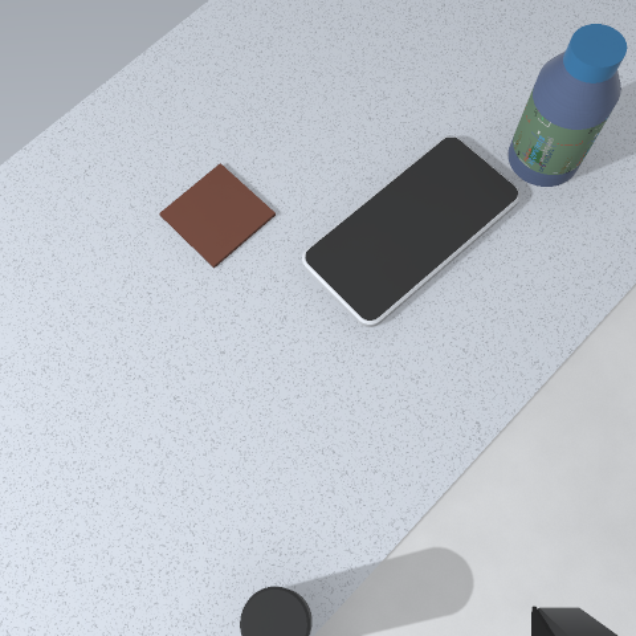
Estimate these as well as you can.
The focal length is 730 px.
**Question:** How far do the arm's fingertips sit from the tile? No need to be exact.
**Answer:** 397 millimetres

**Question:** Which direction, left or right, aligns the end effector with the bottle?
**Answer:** right

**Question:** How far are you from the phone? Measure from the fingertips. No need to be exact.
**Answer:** 386 millimetres

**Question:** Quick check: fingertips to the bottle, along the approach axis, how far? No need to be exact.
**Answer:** 323 millimetres

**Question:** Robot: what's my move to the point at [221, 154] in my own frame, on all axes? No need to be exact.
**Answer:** left by 42 millimetres, then up by 118 millimetres, then forward by 414 millimetres

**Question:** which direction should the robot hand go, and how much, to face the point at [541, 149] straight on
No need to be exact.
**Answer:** right by 164 millimetres, then up by 115 millimetres

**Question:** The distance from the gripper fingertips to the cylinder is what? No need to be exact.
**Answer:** 244 millimetres

